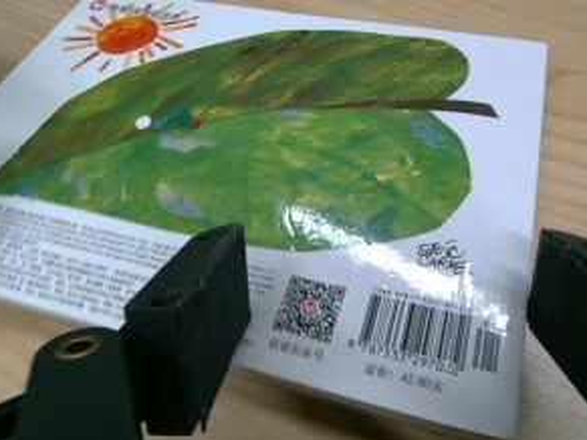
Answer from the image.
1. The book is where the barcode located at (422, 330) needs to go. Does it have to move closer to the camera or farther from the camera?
farther
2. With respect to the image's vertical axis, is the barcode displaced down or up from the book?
down
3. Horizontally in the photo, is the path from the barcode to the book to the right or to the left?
left
